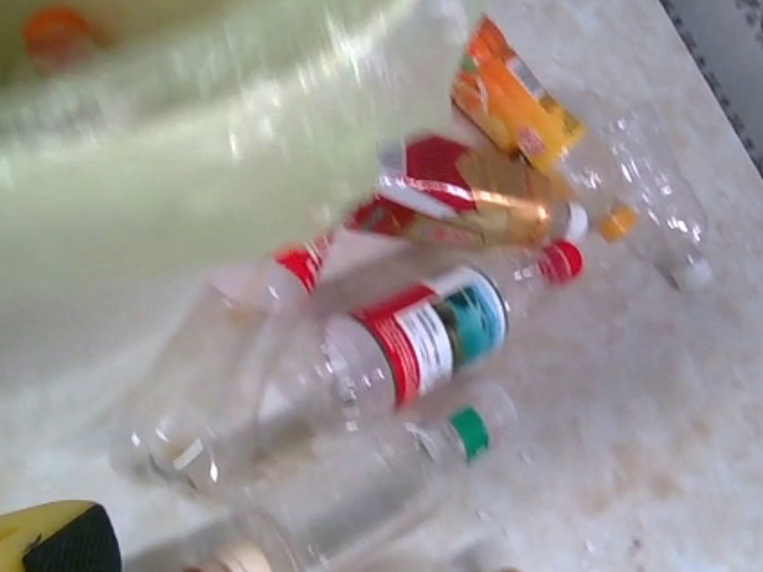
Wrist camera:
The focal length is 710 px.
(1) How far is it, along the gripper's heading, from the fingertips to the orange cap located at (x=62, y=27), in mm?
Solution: Still 283 mm.
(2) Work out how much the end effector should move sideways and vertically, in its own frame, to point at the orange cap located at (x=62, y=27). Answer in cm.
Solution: Shift 19.3 cm left and 3.5 cm up.
